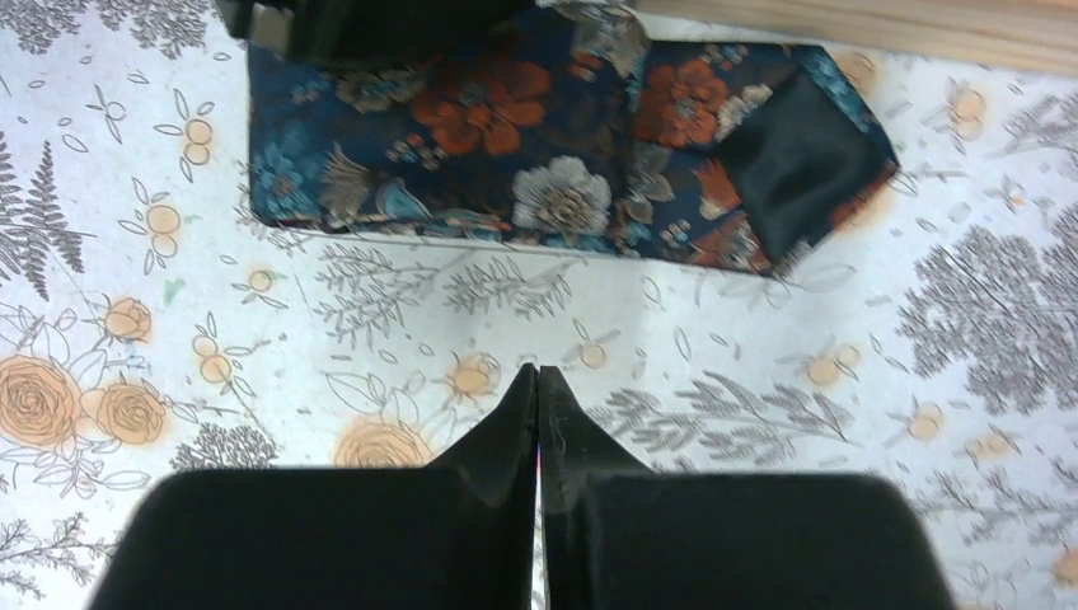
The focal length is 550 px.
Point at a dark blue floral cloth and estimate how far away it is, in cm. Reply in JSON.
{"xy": [577, 136], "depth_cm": 14.0}
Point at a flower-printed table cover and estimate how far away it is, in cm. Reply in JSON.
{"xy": [223, 342], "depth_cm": 21.7}
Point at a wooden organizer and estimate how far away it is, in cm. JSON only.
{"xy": [1004, 32], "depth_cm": 16.1}
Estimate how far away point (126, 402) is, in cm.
22.3
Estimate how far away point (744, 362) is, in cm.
21.2
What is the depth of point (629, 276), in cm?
20.7
